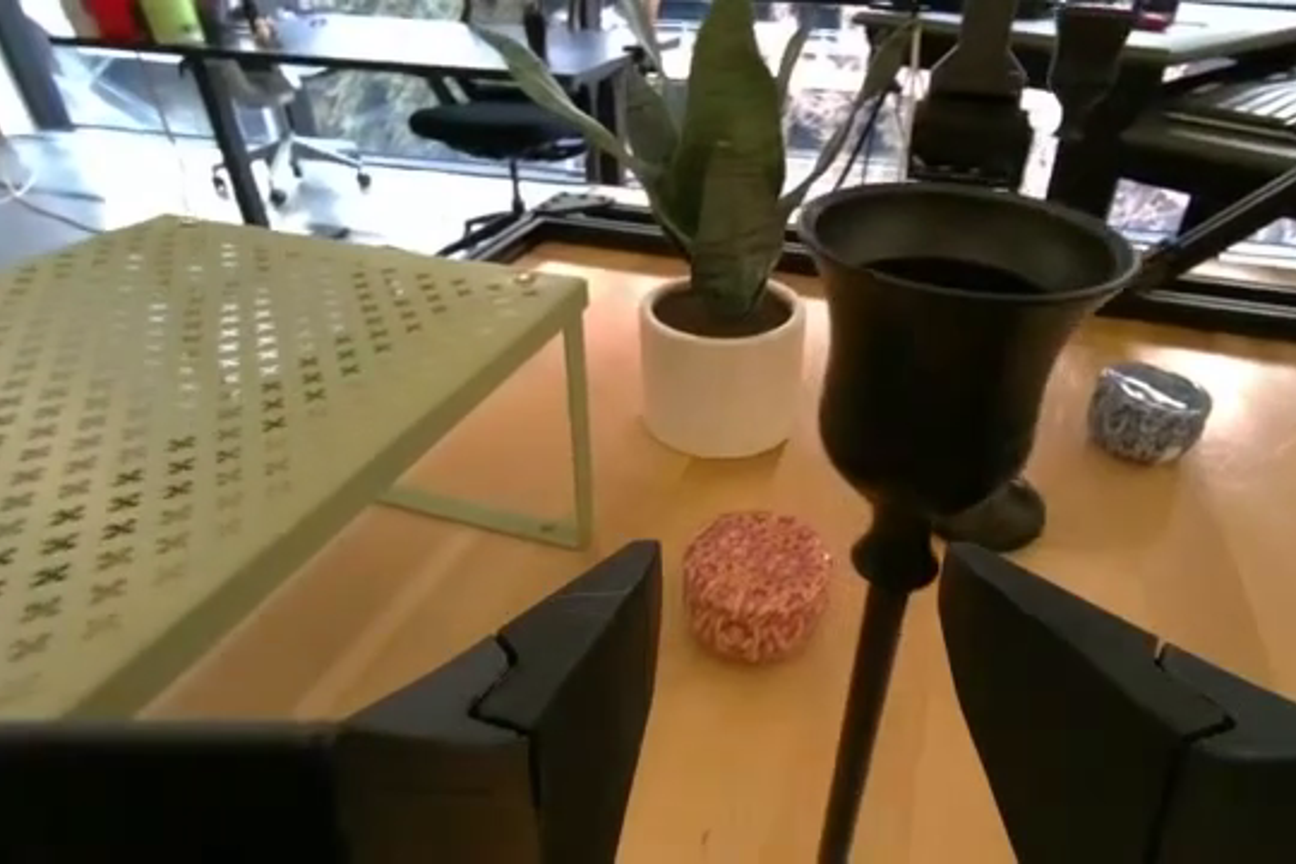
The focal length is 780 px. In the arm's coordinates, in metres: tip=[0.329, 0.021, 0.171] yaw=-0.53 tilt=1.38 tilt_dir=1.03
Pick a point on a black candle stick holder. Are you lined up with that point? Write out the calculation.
Black candle stick holder: at (925, 397)
Going straight down, the gripper lands at: (798, 575)
Gap right in the image ≈ 0.010 m
Gap up in the image ≈ -0.009 m, after correcting for the viewing angle (in raw pixels, the point is above the landing spot)
Image right, in the arm's axes = (cos(yaw), sin(yaw)) = (cos(-0.53), sin(-0.53)) = (0.863, -0.506)
Image up, in the arm's axes = (-sin(yaw), cos(yaw)) = (0.506, 0.863)
Move = gap right × image right + gap up × image up = 0.010 × (0.863, -0.506) + (-0.009) × (0.506, 0.863) = (0.004, -0.013) m
Target = tip + move = (0.329, 0.021) + (0.004, -0.013) = (0.333, 0.008) m
Distance to move = √(0.004² + (-0.013)²) = 0.014 m
Lined up (within 0.02 m)? 0.014 < 0.02, so yes
